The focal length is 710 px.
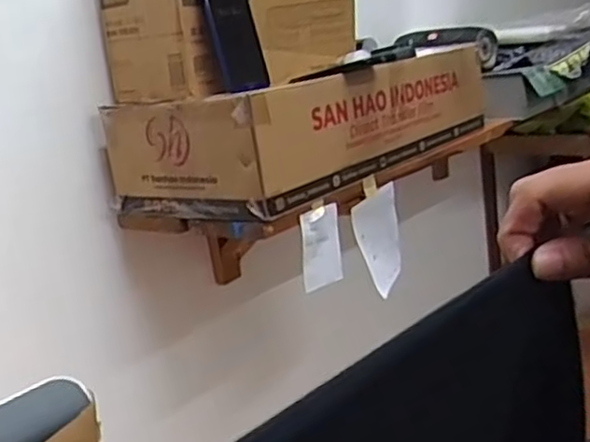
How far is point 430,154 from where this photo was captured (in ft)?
3.666

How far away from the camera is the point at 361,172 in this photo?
99.7 cm

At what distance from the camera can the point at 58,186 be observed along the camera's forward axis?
1.038m

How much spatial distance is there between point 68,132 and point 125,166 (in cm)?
12.4

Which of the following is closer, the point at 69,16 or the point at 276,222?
the point at 276,222

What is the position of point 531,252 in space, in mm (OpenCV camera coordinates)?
(113, 15, 339)

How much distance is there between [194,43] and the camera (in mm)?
891

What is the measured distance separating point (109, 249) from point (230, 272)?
22.6cm

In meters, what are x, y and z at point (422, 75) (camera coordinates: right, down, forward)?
(0.198, -0.225, 1.096)

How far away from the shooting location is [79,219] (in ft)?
3.459

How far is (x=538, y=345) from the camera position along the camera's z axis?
0.336 meters

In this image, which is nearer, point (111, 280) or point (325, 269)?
point (325, 269)

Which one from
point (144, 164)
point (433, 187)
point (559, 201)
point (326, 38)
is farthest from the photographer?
point (433, 187)

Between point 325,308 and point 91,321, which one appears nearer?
point 91,321

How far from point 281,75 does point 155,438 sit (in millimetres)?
584

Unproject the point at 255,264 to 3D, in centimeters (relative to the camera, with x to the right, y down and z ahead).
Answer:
(-7.0, 7.6, 124.2)

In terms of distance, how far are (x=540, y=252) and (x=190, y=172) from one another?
0.625m

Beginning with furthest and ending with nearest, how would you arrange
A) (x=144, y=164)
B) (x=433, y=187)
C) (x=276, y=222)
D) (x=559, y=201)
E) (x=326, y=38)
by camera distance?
(x=433, y=187) > (x=326, y=38) > (x=144, y=164) > (x=276, y=222) > (x=559, y=201)

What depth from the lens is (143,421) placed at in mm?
1089

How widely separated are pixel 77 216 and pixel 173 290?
0.316 m

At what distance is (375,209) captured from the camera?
105.3 centimetres

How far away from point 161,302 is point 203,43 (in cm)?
59.7

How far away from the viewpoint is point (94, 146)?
1042 mm
